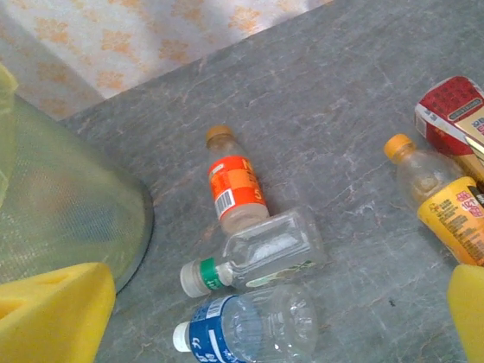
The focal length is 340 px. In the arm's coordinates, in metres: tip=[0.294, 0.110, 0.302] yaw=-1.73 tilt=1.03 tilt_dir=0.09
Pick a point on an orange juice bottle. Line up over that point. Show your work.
Orange juice bottle: pixel (446, 198)
Spot straight below the gripper: (395, 328)
Gap right in the image ≈ 0.067 m
Gap up in the image ≈ 0.100 m
Image right, in the arm's axes = (cos(yaw), sin(yaw)) = (cos(-1.73), sin(-1.73)) = (-0.159, -0.987)
Image up, in the arm's axes = (-sin(yaw), cos(yaw)) = (0.987, -0.159)
Move = gap right × image right + gap up × image up = 0.067 × (-0.159, -0.987) + 0.100 × (0.987, -0.159) = (0.088, -0.082) m
Target = tip + move = (0.294, 0.110) + (0.088, -0.082) = (0.382, 0.028) m
Length of the move = √(0.088² + (-0.082)²) = 0.120 m
Lined up to begin with (within 0.02 m)? 0.120 ≥ 0.02, so no
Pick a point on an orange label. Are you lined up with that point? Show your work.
Orange label: pixel (235, 186)
Spot straight below the gripper: (395, 328)
Gap right in the image ≈ -0.148 m
Gap up in the image ≈ 0.148 m
Image right, in the arm's axes = (cos(yaw), sin(yaw)) = (cos(-1.73), sin(-1.73)) = (-0.159, -0.987)
Image up, in the arm's axes = (-sin(yaw), cos(yaw)) = (0.987, -0.159)
Move = gap right × image right + gap up × image up = -0.148 × (-0.159, -0.987) + 0.148 × (0.987, -0.159) = (0.170, 0.123) m
Target = tip + move = (0.294, 0.110) + (0.170, 0.123) = (0.464, 0.233) m
Length of the move = √(0.170² + 0.123²) = 0.210 m
Lined up (within 0.02 m)? 0.210 ≥ 0.02, so no
